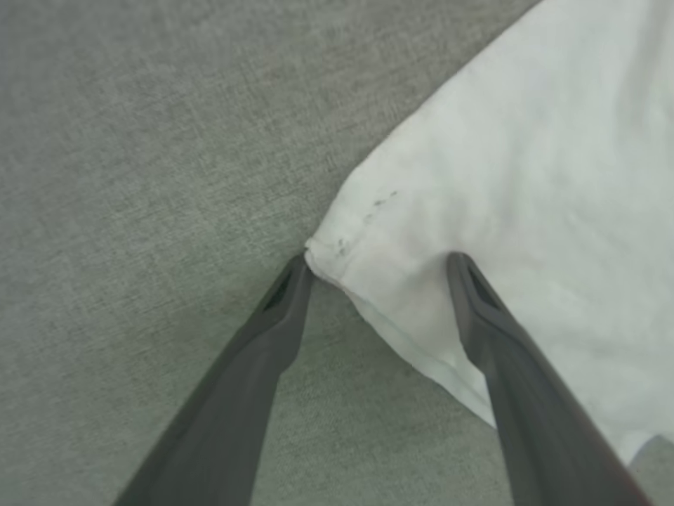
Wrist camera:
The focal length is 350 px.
The camera is separated from the spot at pixel (223, 488) by 0.064 meters.
Relative to the camera, the spot at pixel (383, 87) sits at a depth of 0.085 meters.
Between the spot at pixel (569, 110) and the spot at pixel (458, 374), the one that comes first in depth is the spot at pixel (569, 110).
Looking through the camera, the spot at pixel (45, 253) is about 0.107 meters away.
Along the camera's viewing axis, the spot at pixel (283, 106) is 0.089 meters out.
The actual distance between the spot at pixel (458, 374) and the spot at pixel (569, 110) is close to 0.081 meters.
The depth at the spot at pixel (43, 216) is 0.104 meters.
